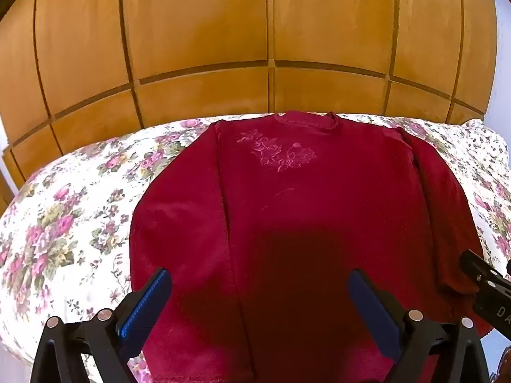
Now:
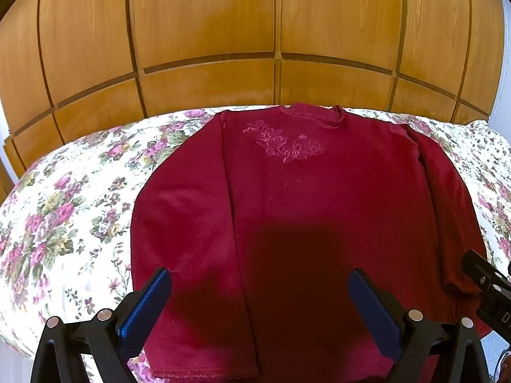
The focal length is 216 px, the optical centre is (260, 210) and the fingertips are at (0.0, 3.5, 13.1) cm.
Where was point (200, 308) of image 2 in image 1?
[197, 316]
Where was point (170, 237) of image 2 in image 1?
[167, 248]
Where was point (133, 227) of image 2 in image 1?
[131, 239]
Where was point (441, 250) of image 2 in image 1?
[436, 251]
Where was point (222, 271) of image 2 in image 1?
[218, 280]
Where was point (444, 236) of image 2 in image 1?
[439, 238]
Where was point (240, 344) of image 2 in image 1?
[235, 351]
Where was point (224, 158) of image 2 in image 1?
[219, 168]
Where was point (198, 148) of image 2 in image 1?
[193, 159]
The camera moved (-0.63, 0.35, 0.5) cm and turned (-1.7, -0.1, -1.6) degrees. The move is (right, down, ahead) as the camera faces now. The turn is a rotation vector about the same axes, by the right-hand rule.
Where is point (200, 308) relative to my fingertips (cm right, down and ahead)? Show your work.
Same point in image 1: (197, 316)
Lens distortion: too large to triangulate
Estimated depth ≈ 15.6 cm
Right of the camera ≈ -4.9 cm
Down from the camera ≈ 7.9 cm
From the fingertips = (right, down, depth) - fingertips = (-4.9, 7.9, 15.6) - (0.0, 3.5, 13.1) = (-4.9, 4.4, 2.5) cm
If I closed now, would that point be between the fingertips? no
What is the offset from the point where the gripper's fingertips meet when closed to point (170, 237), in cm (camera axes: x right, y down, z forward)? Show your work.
Same point in image 1: (167, 248)
Lens distortion: small
With the camera's turn undone = (167, 248) rotated by (1.7, 0.1, 1.6) degrees = (167, 239)
Disparity in x = 167 - 170 = -3 px, too small to triangulate
Estimated depth ≈ 20.8 cm
Right of the camera ≈ -9.4 cm
Down from the camera ≈ 2.8 cm
From the fingertips = (right, down, depth) - fingertips = (-9.4, 2.8, 20.8) - (0.0, 3.5, 13.1) = (-9.4, -0.7, 7.7) cm
If I closed now, would that point be between the fingertips? no
